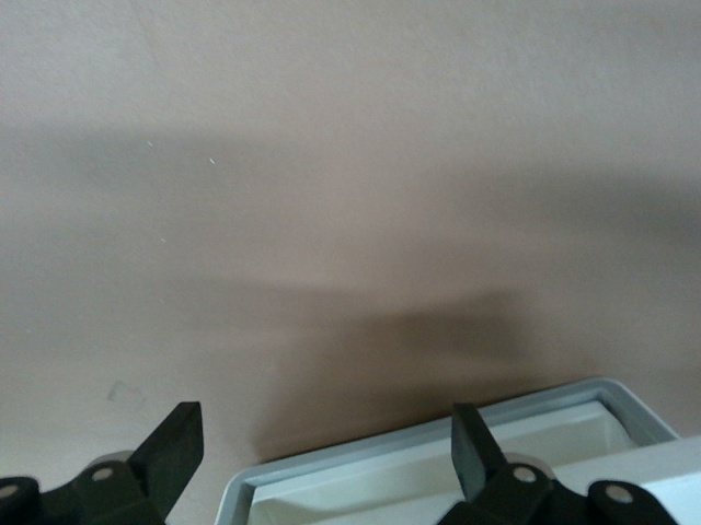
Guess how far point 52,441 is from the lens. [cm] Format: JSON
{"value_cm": 31.8}
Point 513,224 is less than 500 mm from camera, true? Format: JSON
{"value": true}
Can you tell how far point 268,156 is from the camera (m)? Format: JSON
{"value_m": 0.242}
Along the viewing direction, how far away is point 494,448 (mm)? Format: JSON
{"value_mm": 120}
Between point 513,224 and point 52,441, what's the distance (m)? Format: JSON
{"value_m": 0.365}
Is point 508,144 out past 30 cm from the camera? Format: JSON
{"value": false}
